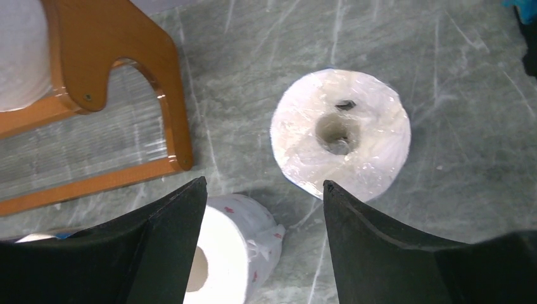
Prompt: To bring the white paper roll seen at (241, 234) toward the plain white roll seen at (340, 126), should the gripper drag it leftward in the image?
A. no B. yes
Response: A

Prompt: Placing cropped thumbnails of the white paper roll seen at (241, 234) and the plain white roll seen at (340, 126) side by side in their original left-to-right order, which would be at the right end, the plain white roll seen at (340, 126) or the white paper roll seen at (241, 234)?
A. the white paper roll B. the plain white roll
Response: B

